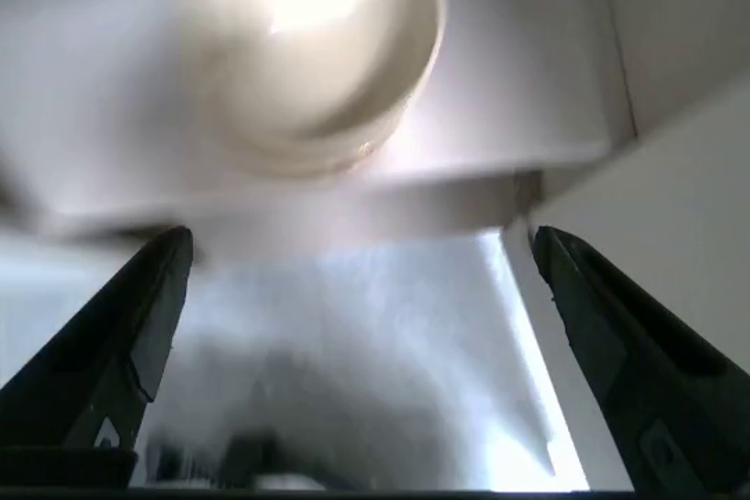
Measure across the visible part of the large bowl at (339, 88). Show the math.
Physical size: about 15.1 cm
Edge pixels: (193, 88), (420, 88)
Apparent size = 420 - 193 = 227 px
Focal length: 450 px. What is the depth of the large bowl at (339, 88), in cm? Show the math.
Distance from the camera = focal length * physical size / apparent size = 450 * 15.1 / 227 = 29.9 cm
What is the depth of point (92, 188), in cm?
31.8
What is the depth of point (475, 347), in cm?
66.6
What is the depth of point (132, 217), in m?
0.324
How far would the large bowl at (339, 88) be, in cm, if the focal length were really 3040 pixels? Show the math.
Distance from the camera = focal length * physical size / apparent size = 3040 * 15.1 / 227 = 202.2 cm
